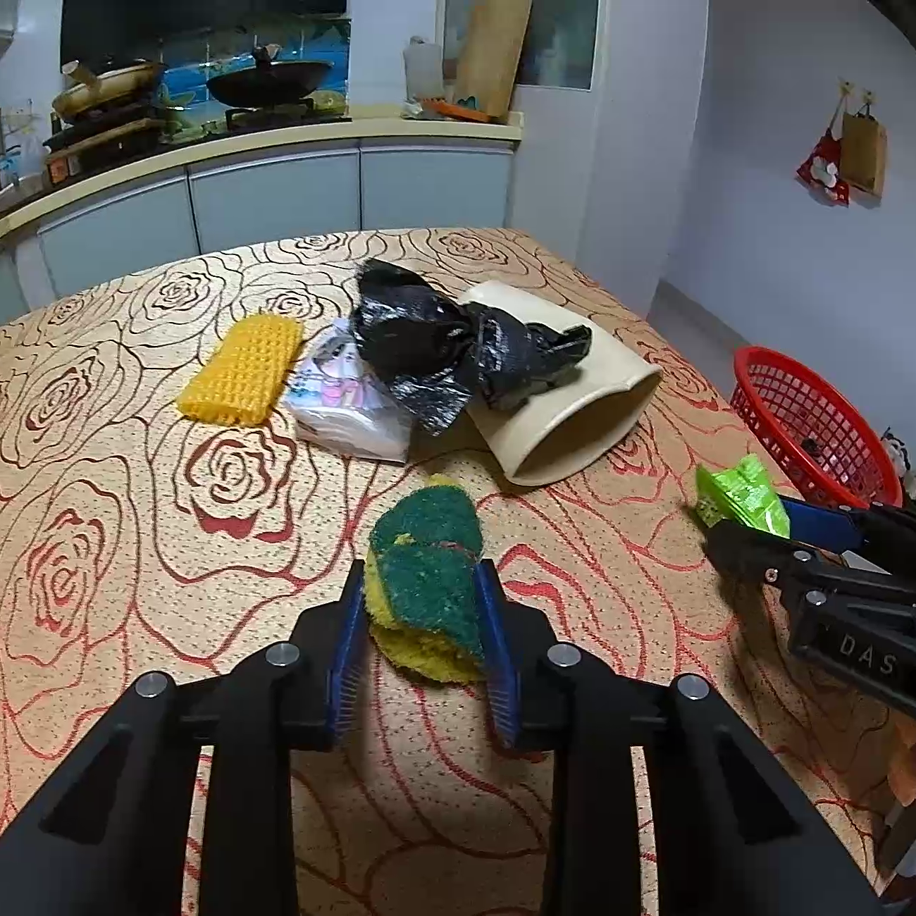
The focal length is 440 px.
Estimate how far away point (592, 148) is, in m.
0.621
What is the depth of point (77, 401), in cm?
20.3
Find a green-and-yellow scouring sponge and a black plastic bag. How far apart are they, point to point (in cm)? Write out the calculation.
Green-and-yellow scouring sponge: pixel (424, 552), depth ~ 11.9 cm
Black plastic bag: pixel (436, 351), depth ~ 14.5 cm
Offset across the image ~ 6.3 cm
Depth offset = 14.5 - 11.9 = 2.6 cm
Straight-line distance = sqrt(offset across the image**2 + depth offset**2) = sqrt(6.3**2 + 2.6**2) = 6.8 cm
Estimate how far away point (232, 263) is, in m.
0.336
